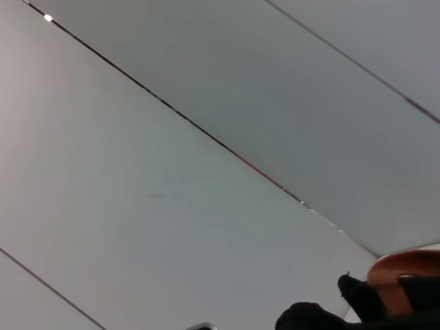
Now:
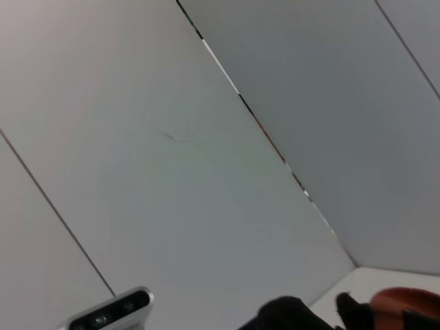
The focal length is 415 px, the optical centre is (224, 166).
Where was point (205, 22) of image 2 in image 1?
[155, 80]
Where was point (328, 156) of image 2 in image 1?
[307, 162]
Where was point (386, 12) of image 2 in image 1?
[300, 18]
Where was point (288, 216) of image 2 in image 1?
[294, 231]
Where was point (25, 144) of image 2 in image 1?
[23, 249]
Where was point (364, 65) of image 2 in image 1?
[302, 71]
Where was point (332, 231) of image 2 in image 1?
[341, 231]
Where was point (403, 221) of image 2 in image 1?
[398, 198]
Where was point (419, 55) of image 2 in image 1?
[344, 45]
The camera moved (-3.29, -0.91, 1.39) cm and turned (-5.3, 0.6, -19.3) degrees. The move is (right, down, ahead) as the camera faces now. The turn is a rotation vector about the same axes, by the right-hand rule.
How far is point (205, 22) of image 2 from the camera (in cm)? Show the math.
Same point in image 1: (155, 80)
Lens distortion: small
With the camera's turn undone = (155, 80) rotated by (5.3, -0.6, 19.3) degrees = (188, 20)
Disparity in x = 188 − 205 = -17 px
Pixels from centre = 188 − 224 = -36 px
Depth = (focal length × move right − pixels from centre × move ahead) / disparity = (415 × (-3.29) − (-36) × 1.39) / (-17) = (-1365.35 − (-50.04)) / (-17) = -1315.31 / (-17) = 77.4 cm
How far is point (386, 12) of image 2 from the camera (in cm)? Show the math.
Same point in image 1: (300, 18)
Lens distortion: small
With the camera's turn undone = (300, 18) rotated by (5.3, -0.6, 19.3) degrees = (351, 9)
Disparity in x = 351 − 386 = -35 px
Pixels from centre = 351 − 224 = 127 px
Depth = (focal length × move right − pixels from centre × move ahead) / disparity = (415 × (-3.29) − 127 × 1.39) / (-35) = (-1365.35 − 176.53) / (-35) = -1541.88 / (-35) = 44.1 cm
